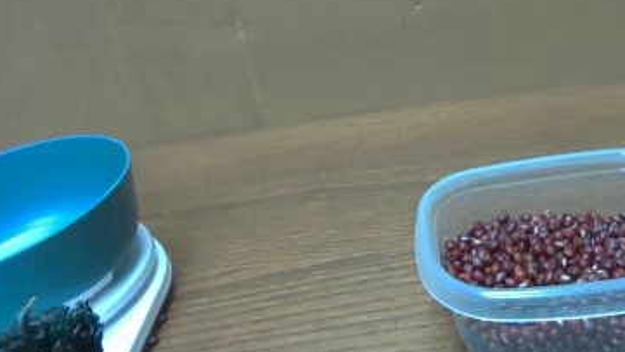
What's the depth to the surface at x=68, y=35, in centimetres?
Its depth is about 62.8 cm.
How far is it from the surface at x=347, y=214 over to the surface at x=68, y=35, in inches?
roughly 15.0 in
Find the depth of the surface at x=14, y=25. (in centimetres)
63.0 cm from the camera.
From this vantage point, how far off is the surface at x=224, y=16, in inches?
The depth is 23.4 in.
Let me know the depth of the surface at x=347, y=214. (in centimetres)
Estimated at 46.1 cm.
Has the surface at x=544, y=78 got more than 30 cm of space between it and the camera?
yes
